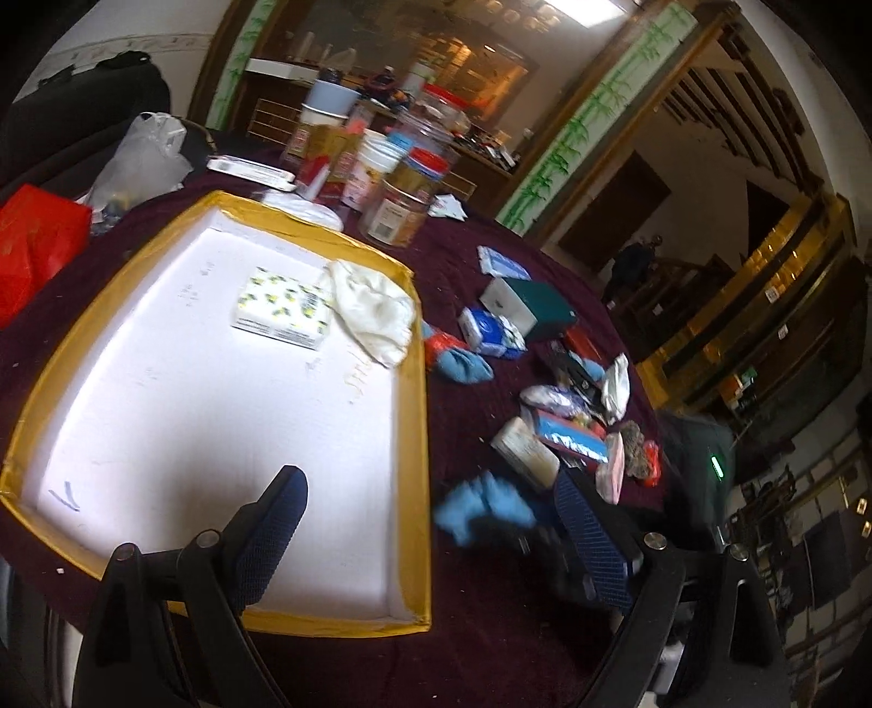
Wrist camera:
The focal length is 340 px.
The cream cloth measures 6.0 cm across.
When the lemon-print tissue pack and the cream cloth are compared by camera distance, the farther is the cream cloth.
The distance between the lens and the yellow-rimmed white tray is 22.7 cm.
